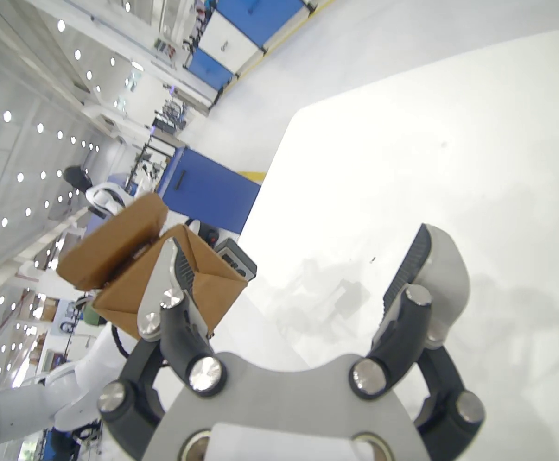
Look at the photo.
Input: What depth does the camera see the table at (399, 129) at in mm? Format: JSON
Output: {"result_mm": 400}
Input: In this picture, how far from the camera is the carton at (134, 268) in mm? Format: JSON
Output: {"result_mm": 162}
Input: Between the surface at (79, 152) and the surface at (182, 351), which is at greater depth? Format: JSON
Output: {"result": "surface at (79, 152)"}
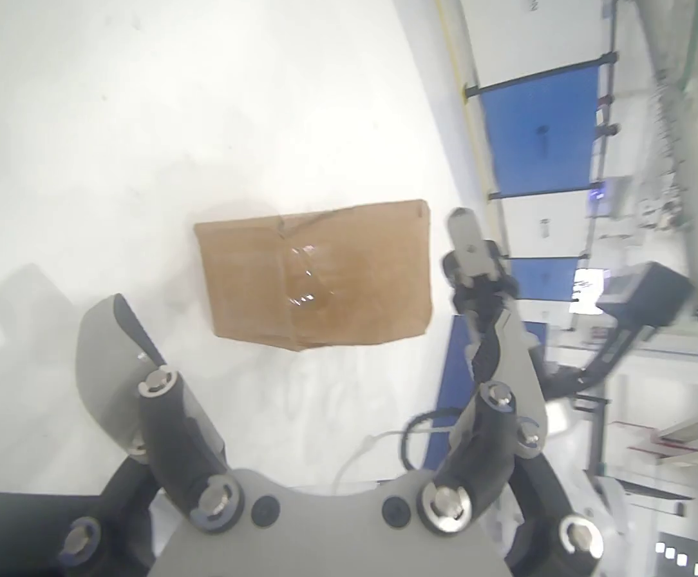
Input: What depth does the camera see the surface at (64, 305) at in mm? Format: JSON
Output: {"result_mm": 142}
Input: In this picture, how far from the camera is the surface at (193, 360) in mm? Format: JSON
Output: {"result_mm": 200}
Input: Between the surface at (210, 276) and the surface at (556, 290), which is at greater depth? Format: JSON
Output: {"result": "surface at (556, 290)"}
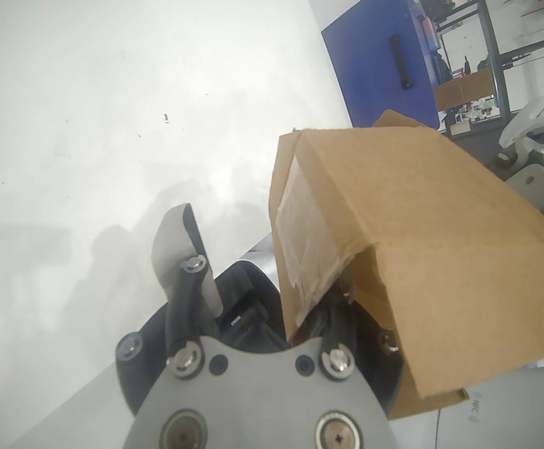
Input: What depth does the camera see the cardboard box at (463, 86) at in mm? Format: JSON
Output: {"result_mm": 583}
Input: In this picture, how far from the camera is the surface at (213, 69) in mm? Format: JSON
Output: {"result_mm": 299}
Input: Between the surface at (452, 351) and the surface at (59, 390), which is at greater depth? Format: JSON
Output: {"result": "surface at (59, 390)"}
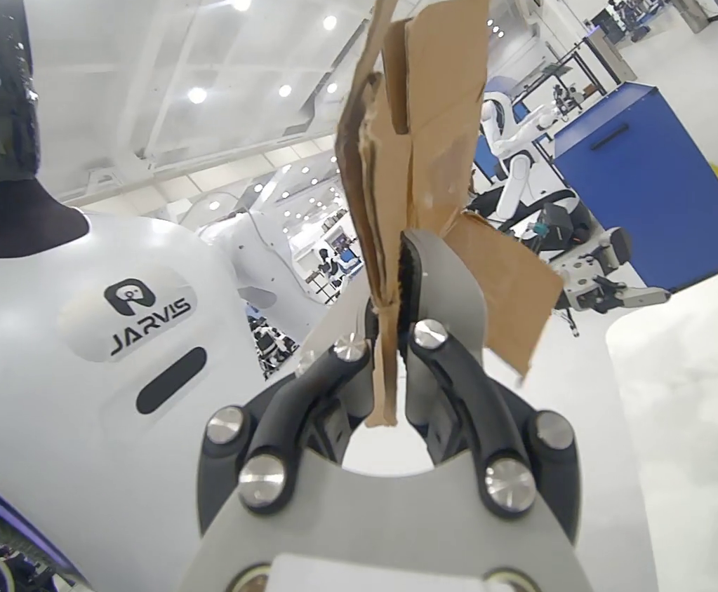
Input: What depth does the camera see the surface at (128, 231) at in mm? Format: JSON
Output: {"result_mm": 325}
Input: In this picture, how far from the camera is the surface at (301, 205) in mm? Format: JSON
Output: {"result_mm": 6254}
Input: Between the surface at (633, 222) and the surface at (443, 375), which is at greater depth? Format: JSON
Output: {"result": "surface at (633, 222)"}
